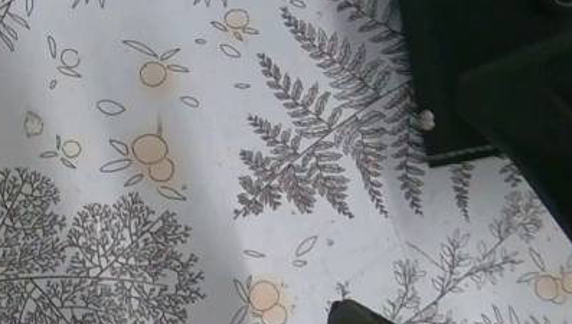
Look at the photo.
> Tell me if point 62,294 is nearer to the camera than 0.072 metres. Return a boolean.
false
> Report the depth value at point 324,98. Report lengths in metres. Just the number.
0.217
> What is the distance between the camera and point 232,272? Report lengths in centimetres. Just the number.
19.8
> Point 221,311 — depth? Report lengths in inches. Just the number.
7.7
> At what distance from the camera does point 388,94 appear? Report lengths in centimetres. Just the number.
22.6
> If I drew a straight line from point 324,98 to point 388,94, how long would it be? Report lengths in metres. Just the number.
0.023
